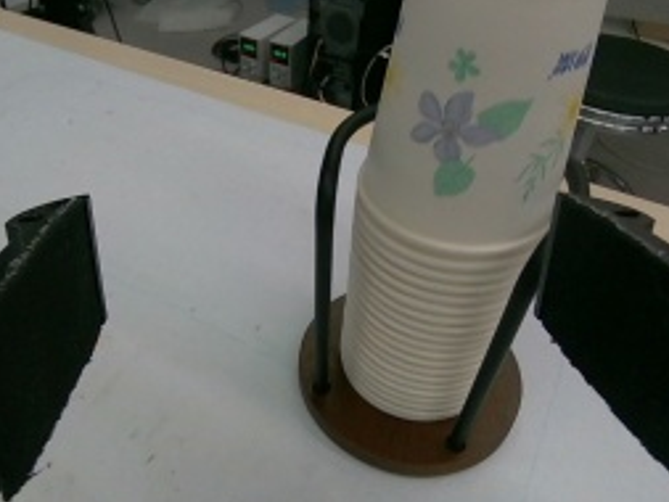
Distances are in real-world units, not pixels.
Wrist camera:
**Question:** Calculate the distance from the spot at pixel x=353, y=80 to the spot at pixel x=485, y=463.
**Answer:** 1.536 m

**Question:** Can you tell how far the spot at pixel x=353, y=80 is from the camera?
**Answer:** 1.682 m

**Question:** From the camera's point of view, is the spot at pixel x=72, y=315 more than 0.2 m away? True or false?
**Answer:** False

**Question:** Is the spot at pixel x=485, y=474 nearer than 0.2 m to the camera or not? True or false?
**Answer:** False

